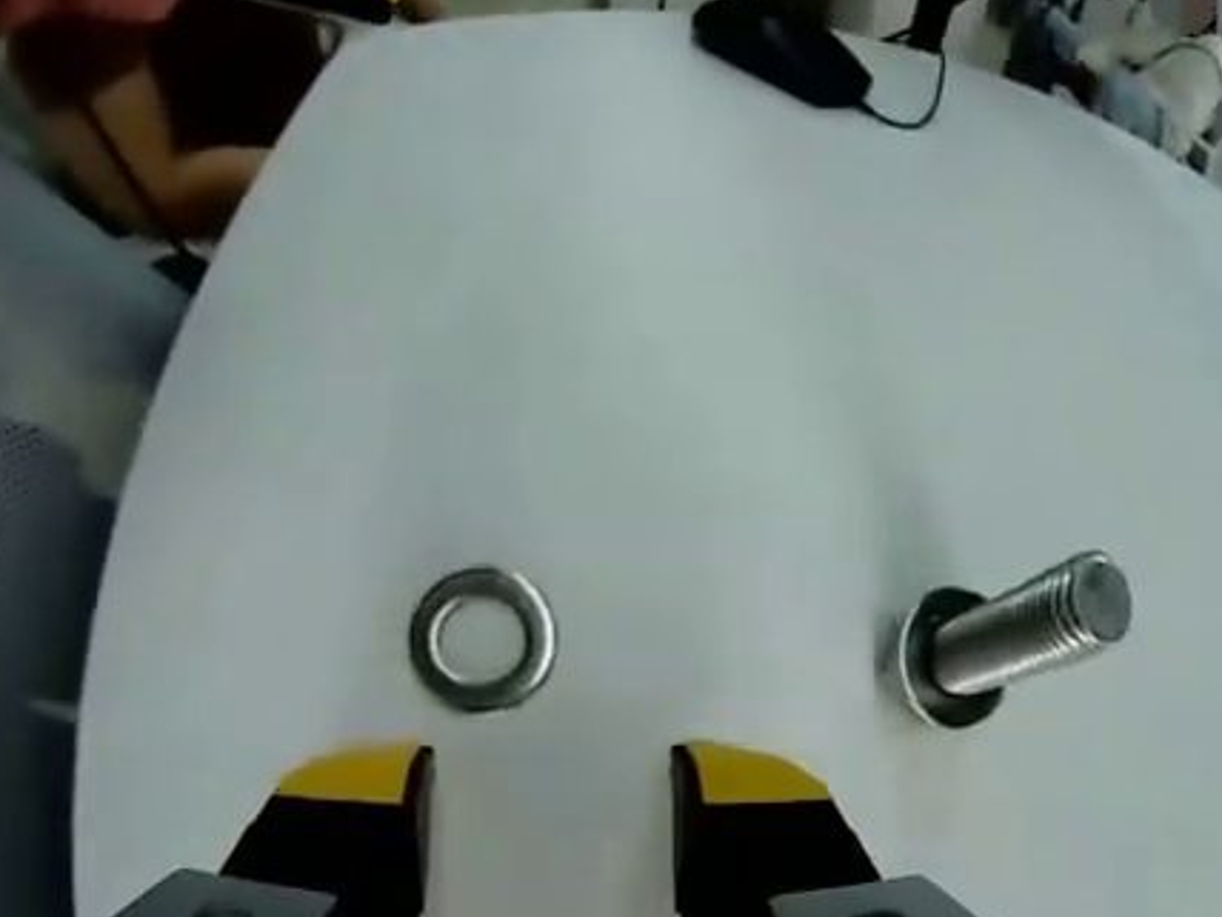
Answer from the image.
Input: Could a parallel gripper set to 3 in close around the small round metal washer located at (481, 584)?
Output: Yes
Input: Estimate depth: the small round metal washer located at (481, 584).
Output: 5.9 in
